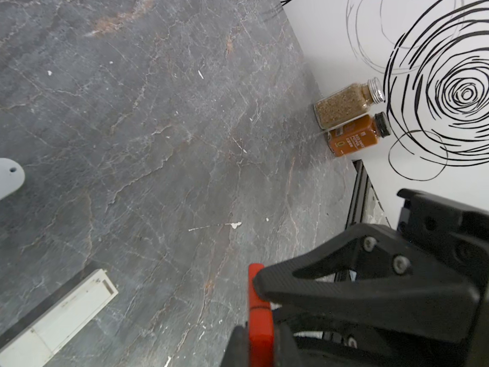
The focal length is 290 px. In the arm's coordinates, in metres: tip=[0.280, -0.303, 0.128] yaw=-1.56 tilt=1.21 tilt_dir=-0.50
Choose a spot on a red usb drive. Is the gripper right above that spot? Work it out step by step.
Red usb drive: pixel (259, 359)
Going straight down, the gripper lands at: (88, 337)
Error right in the picture ≈ -0.006 m (as if seen from straight overhead; perspective puts the point's pixel right of the landing spot)
Error up in the picture ≈ -0.006 m
Picture right, in the arm's axes = (cos(yaw), sin(yaw)) = (cos(-1.56), sin(-1.56)) = (0.011, -1.000)
Picture up, in the arm's axes = (-sin(yaw), cos(yaw)) = (1.000, 0.011)
Move = error right × picture right + error up × picture up = -0.006 × (0.011, -1.000) + (-0.006) × (1.000, 0.011) = (-0.006, 0.006) m
Target = tip + move = (0.280, -0.303) + (-0.006, 0.006) = (0.274, -0.297) m
Distance to move = √((-0.006)² + 0.006²) = 0.008 m
Lined up (within 0.02 m)? 0.008 < 0.02, so yes
